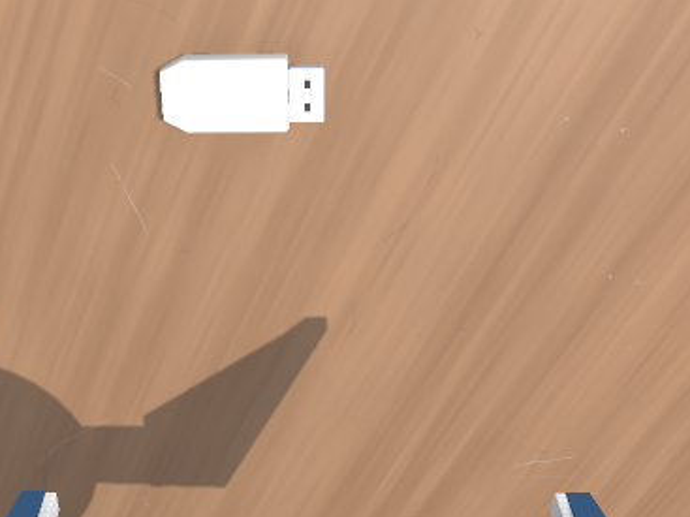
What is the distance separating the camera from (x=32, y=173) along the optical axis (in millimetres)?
245

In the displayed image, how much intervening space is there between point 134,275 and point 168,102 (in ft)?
0.188

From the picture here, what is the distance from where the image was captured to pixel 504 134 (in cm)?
24.5

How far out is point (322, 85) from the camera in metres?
0.230

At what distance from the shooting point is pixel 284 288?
26.7cm

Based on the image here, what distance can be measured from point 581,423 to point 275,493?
0.101m

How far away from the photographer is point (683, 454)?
0.998ft

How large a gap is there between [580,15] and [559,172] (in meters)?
0.041

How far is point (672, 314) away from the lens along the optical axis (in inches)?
10.88

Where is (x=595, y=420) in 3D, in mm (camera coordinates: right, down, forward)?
(77, 50, 296)

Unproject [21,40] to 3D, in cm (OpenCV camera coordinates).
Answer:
(-8.1, -5.5, 22.7)

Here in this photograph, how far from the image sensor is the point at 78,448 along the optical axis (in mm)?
296

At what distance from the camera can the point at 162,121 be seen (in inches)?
9.42
